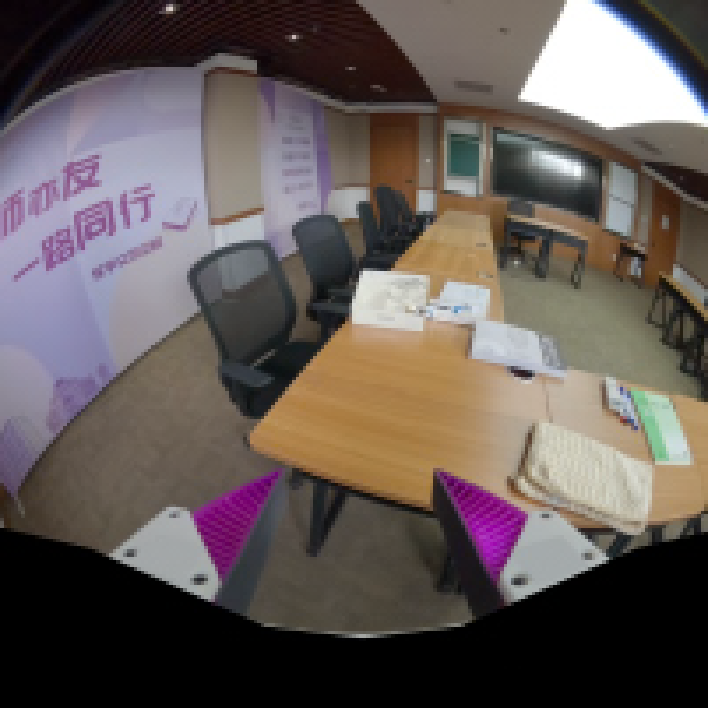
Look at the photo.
the point at (417, 322) depth from viewpoint: 3 ft
more distant of the point at (558, 332) / the point at (343, 618): the point at (558, 332)
the point at (544, 318) distance from viewpoint: 9 ft
the point at (354, 103) depth estimate: 14 ft
the point at (484, 199) vs the point at (322, 167) closest: the point at (322, 167)
measured distance the point at (417, 322) to the point at (544, 318): 8 ft
